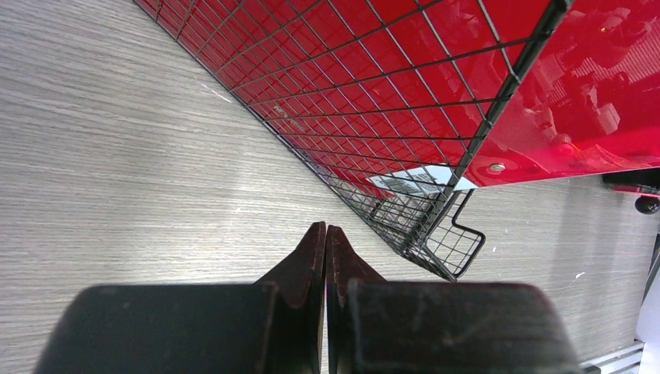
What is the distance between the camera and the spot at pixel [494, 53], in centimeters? 8.3 cm
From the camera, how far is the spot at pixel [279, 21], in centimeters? 12.3 cm
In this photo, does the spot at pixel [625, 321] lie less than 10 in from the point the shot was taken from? no
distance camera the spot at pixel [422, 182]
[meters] 0.178 m
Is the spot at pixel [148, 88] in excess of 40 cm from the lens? no
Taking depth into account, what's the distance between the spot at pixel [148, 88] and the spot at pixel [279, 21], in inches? 5.0 in
